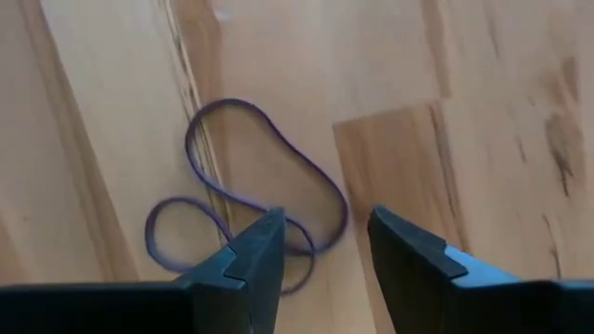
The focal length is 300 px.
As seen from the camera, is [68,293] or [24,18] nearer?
[68,293]

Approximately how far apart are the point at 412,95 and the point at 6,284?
17.3cm

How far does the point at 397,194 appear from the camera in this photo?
0.113 metres

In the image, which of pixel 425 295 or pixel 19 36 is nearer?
pixel 425 295

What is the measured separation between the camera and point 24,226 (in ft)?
0.381

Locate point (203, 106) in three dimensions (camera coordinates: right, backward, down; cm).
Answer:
(-3.5, -10.7, -2.2)

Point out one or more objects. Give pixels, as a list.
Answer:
- dark purple rubber band (264, 186)

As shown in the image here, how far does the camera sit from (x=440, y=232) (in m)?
0.115

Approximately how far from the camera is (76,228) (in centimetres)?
11.6

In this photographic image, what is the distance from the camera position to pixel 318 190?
11.3cm

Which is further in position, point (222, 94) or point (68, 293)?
point (222, 94)

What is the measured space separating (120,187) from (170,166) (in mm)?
22

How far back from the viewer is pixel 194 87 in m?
0.106

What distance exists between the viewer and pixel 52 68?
105 mm

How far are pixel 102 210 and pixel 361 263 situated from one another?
0.335 ft

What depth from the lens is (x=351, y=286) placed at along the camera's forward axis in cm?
12.0

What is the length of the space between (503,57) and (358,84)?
0.051 meters

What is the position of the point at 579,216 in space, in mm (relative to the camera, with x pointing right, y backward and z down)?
(105, -113, 19)
